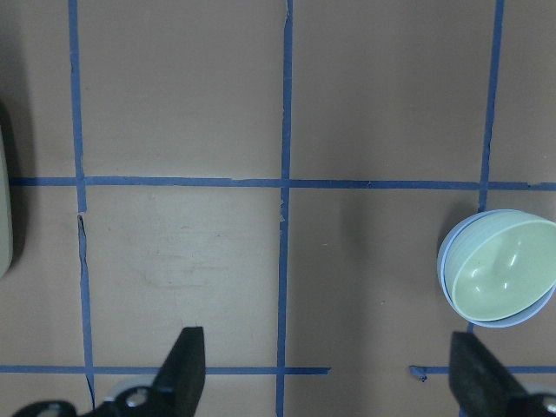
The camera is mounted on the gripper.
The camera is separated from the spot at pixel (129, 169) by 0.476 metres.
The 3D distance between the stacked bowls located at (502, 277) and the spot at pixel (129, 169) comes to 0.464 metres.
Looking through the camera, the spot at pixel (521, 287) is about 0.474 metres away.
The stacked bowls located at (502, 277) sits 0.485 metres from the camera.
